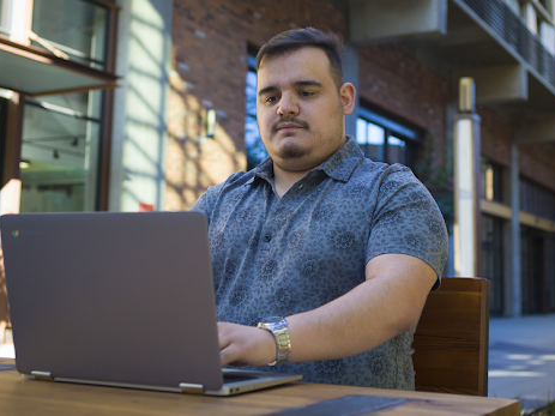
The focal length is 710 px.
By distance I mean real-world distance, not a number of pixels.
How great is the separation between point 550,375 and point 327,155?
17.7 feet

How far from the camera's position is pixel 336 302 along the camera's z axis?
154 centimetres

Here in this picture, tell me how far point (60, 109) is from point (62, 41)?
2.41 ft

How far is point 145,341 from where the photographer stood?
123 centimetres

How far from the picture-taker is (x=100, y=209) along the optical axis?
7.94 metres

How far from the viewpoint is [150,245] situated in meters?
1.19

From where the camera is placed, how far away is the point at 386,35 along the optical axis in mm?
10988

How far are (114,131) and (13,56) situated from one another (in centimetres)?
212

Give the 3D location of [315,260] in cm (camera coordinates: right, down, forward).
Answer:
(10, 14, 188)

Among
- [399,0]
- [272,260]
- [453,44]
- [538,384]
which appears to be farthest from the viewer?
[453,44]

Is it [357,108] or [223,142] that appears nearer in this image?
[223,142]

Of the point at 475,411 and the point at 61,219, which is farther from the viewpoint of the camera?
the point at 61,219

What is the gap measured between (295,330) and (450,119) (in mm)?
14254

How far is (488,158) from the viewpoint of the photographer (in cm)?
1770

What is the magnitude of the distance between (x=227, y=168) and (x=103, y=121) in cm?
176

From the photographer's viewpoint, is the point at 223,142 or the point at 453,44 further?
the point at 453,44

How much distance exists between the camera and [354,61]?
11.5 meters

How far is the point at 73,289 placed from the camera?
1.28 m

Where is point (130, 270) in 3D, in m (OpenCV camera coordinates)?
(-0.25, 0.11, 1.22)

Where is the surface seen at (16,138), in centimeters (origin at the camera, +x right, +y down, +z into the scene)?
(-266, -71, 722)

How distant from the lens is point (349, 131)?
10927 mm

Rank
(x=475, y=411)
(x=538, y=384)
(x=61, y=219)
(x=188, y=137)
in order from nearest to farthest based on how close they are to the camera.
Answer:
(x=475, y=411), (x=61, y=219), (x=538, y=384), (x=188, y=137)

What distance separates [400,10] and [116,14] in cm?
471
